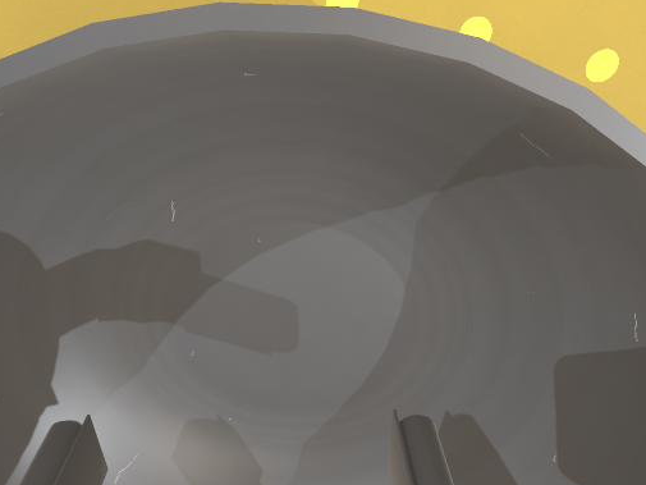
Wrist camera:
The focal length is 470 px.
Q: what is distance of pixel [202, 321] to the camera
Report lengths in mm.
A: 143
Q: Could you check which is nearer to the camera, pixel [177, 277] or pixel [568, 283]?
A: pixel [568, 283]
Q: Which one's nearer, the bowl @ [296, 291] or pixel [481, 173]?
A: pixel [481, 173]
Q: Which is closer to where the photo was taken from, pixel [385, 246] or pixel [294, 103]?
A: pixel [294, 103]
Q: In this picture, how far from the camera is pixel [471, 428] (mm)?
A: 151
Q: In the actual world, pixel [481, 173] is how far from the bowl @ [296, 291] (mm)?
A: 61
